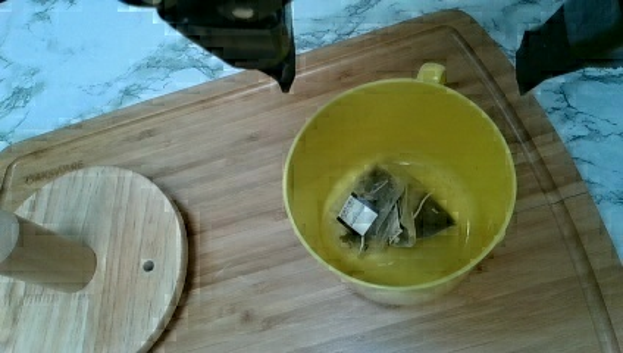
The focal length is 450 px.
Prompt: Measure pixel <81, 324> to pixel <187, 58>, straight line. Give it in millimetres. Tell me briefly.
Response: Straight line: 235 mm.

Prompt: Camera-to-pixel <431, 96> range? Give it in millimetres. Tell me briefly.
Response: Maybe 233 mm.

Prompt: What distance is pixel <187, 58> from the camera at? Give it in millimetres. Answer in a sentence.
Response: The camera is 404 mm from pixel <187, 58>.

Prompt: Compute the norm of the vector from pixel <125, 44> to pixel <431, 96>. Give it in millimetres. Tell me briefly.
Response: roughly 317 mm

